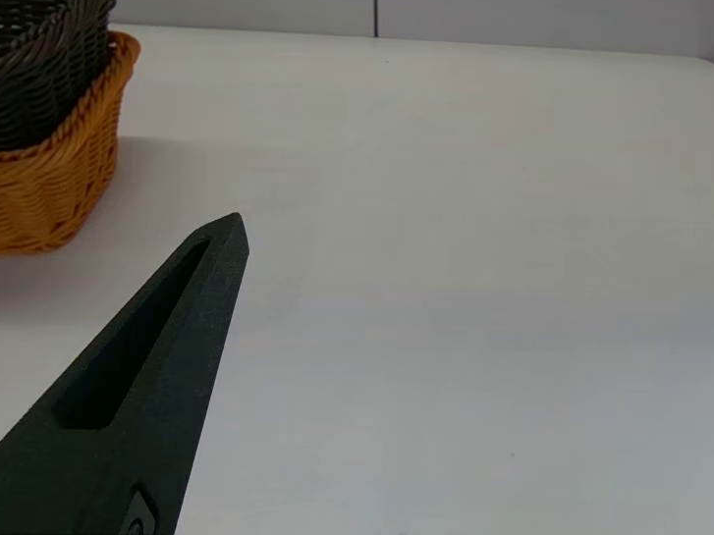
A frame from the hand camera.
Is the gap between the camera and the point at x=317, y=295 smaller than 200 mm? nope
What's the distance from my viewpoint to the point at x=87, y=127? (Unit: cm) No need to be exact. 38 cm
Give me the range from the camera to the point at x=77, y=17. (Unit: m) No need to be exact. 0.37 m
